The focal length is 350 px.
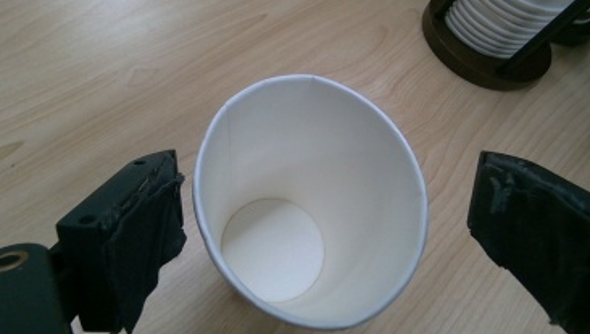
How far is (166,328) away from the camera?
0.515ft

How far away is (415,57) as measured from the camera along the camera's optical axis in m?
0.268

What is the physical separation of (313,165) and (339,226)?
1.30 inches

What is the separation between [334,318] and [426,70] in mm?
224

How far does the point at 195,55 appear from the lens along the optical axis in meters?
0.228

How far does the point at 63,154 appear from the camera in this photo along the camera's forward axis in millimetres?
182

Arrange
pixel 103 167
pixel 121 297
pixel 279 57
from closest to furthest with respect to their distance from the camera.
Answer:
pixel 121 297
pixel 103 167
pixel 279 57

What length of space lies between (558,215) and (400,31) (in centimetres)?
24.0

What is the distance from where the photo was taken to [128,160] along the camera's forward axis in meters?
0.188

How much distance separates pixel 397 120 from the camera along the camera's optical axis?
0.236 m

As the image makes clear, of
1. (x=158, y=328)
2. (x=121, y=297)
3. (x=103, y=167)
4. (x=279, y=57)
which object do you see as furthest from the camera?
(x=279, y=57)

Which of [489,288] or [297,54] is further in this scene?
[297,54]

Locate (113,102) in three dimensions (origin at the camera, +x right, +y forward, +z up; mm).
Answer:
(-106, 201, 38)

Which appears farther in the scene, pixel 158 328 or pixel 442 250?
pixel 442 250

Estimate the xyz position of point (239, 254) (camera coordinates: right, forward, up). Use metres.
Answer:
(-0.028, 0.177, -0.044)

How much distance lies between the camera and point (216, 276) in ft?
0.561

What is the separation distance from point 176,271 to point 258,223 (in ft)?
0.153

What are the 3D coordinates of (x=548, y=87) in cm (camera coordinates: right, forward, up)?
(20.5, 28.2, 6.4)

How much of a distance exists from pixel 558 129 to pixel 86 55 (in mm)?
333

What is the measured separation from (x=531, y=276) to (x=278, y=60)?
0.200 m

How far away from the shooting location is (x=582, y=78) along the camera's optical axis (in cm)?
29.6

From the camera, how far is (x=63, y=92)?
19.7 cm

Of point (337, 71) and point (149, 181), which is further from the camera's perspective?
point (337, 71)
